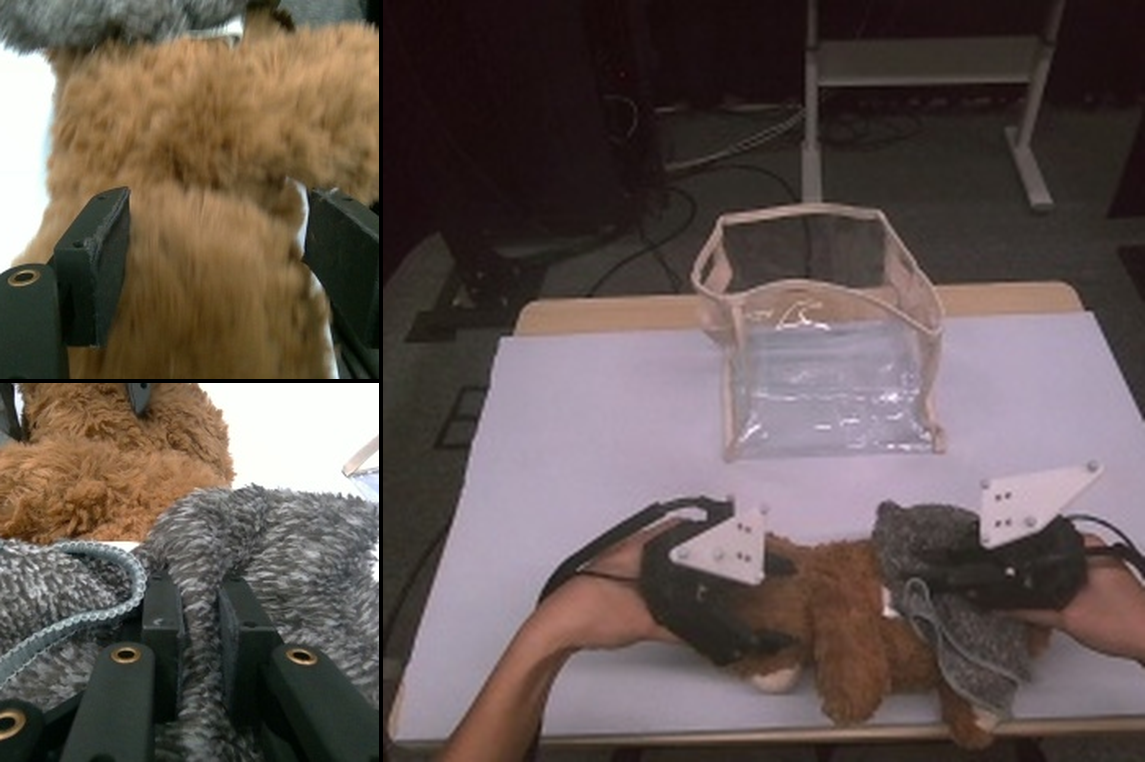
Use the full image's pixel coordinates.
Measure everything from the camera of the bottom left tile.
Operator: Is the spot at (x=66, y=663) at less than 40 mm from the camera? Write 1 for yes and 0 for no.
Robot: 0
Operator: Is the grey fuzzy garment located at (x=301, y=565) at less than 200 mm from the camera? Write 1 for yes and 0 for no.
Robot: 1
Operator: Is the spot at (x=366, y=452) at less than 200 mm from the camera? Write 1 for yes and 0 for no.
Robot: 0
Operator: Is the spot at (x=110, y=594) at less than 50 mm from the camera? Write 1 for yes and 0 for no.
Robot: 0
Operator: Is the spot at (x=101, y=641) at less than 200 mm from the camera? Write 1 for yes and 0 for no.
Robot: 1
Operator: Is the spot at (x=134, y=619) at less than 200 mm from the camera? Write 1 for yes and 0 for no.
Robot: 1
